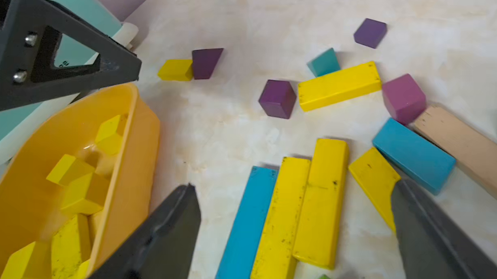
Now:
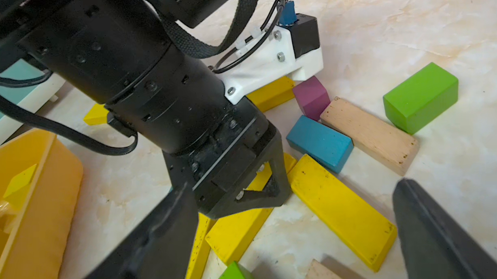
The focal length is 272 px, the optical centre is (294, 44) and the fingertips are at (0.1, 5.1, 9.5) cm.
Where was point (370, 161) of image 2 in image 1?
[478, 191]
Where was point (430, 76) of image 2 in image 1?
out of view
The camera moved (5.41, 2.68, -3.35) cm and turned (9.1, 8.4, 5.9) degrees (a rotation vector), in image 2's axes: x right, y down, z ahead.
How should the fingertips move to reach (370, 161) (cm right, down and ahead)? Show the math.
Match in image 1: (478, 191)
Lens distortion: small
Corrected for the turn = (478, 191) rotated by (-9.1, -8.4, -5.9) degrees = (455, 217)
Parallax in x = 455 - 370 = 85 px
Pixels from centre = 455 - 294 = 161 px
Depth = (focal length × move right - pixels from centre × move ahead) / parallax = (272 × 5.41 - 161 × (-3.35)) / 85 = (1471.52 - (-539.35)) / 85 = 2010.87 / 85 = 23.7 cm
Right of the camera ≈ 6.6 cm
Down from the camera ≈ 9.5 cm
From the fingertips = (right, down, depth) - fingertips = (6.6, 9.5, 23.7) - (0.1, 5.1, 9.5) = (6.5, 4.4, 14.2) cm
Between the fingers? no
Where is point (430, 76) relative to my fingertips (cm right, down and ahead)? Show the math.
Match in image 1: out of view, so can't triangulate
Depth ≈ 25.5 cm
Right of the camera ≈ 12.7 cm
Down from the camera ≈ 2.8 cm
From the fingertips = (right, down, depth) - fingertips = (12.7, 2.8, 25.5) - (0.1, 5.1, 9.5) = (12.6, -2.3, 16.0) cm
Between the fingers? no
